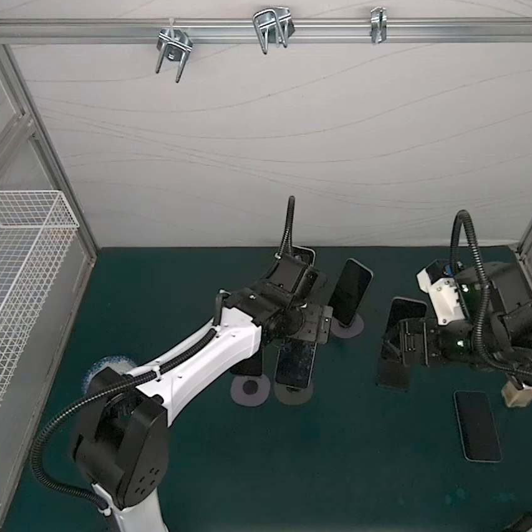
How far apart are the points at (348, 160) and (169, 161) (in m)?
0.42
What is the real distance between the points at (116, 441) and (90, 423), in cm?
3.4
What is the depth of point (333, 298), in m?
1.03
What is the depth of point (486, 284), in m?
0.51
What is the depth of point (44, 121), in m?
0.98
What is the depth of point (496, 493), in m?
0.84
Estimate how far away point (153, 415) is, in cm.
45.3
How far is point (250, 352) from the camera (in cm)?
60.8
